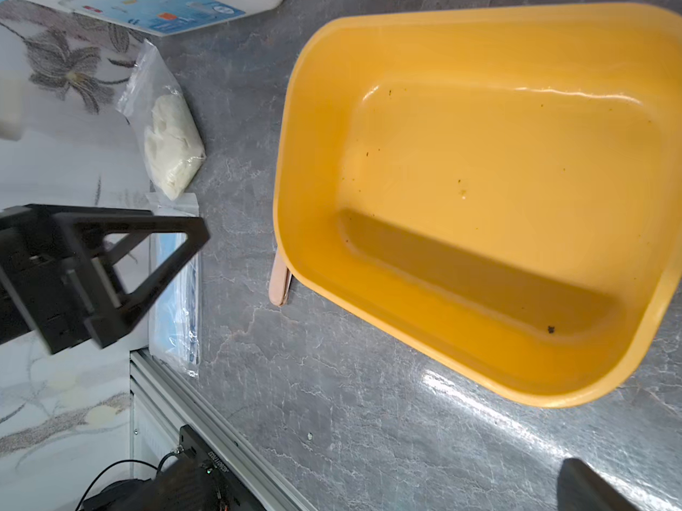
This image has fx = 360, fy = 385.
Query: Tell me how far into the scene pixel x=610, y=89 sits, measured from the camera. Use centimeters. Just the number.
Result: 18.3
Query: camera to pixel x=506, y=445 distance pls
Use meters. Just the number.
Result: 0.237
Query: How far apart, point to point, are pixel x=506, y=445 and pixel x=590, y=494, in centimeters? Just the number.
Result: 18.7
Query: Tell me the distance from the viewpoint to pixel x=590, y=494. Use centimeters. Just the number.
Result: 7.5
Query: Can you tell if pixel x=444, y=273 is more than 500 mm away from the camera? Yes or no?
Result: no
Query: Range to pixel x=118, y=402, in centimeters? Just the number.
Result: 73.6
